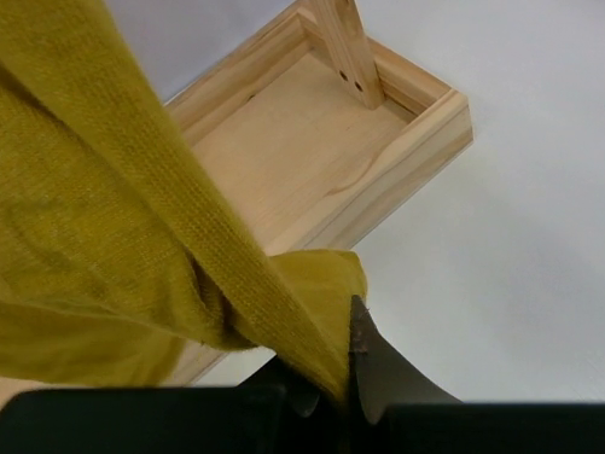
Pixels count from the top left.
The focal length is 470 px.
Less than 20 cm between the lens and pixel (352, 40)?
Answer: No
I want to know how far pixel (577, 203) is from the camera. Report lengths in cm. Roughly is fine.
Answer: Approximately 32 cm
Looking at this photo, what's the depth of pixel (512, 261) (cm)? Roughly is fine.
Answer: Approximately 32 cm
